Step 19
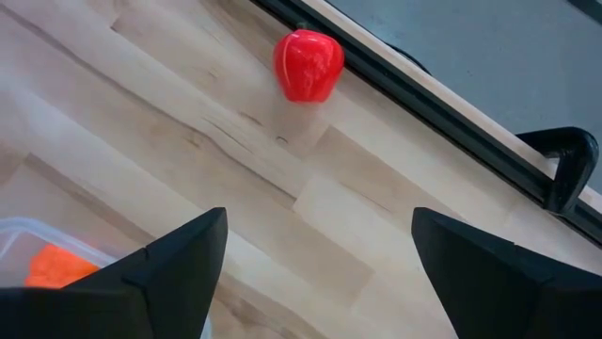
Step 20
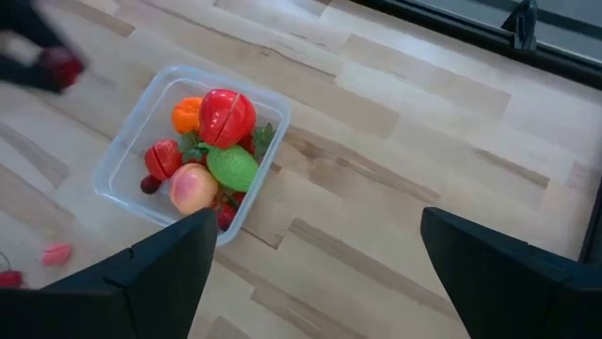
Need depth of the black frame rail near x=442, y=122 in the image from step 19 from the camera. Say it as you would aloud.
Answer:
two hundred seventy-eight millimetres
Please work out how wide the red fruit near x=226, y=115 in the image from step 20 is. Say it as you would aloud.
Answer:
fifty-eight millimetres
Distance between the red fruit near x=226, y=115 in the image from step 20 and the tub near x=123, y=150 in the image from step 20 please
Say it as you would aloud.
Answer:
one hundred twenty-eight millimetres
